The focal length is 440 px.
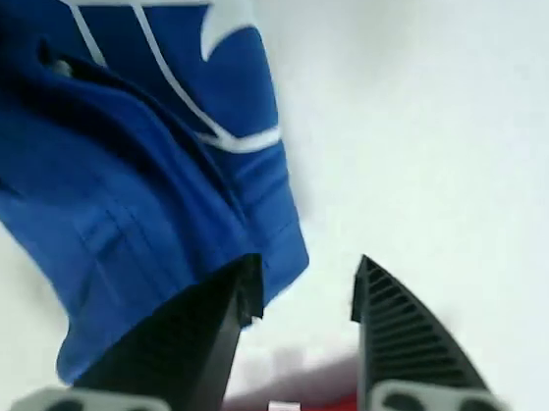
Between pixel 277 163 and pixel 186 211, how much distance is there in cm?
3.8

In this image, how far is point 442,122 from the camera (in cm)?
17.8

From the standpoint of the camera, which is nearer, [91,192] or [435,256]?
[91,192]

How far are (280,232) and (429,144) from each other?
72 mm

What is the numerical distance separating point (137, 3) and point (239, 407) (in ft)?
0.600

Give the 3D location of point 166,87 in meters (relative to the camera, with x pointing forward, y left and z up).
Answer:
(0.151, 0.036, 0.040)

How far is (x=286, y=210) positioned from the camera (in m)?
0.170

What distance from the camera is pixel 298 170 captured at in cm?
17.9

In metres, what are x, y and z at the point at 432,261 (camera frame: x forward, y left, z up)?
(0.201, -0.072, -0.026)

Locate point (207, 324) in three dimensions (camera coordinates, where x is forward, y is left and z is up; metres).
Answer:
(0.102, 0.015, -0.027)

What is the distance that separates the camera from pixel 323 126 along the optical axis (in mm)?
174

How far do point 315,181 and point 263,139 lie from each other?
0.115 ft

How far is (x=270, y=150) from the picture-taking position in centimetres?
16.0

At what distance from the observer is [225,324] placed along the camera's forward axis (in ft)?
0.346

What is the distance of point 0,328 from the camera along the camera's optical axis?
19.2 cm

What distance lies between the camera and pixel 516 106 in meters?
0.179

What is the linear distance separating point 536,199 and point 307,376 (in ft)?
0.440

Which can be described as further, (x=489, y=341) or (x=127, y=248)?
(x=489, y=341)

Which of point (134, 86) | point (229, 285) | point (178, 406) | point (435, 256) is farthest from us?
point (435, 256)

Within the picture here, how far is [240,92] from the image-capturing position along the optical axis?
0.494 ft

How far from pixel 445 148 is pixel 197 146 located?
10.1 cm

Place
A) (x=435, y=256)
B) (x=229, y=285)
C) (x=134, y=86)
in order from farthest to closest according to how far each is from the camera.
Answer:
(x=435, y=256)
(x=134, y=86)
(x=229, y=285)

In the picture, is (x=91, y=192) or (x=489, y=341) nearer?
(x=91, y=192)
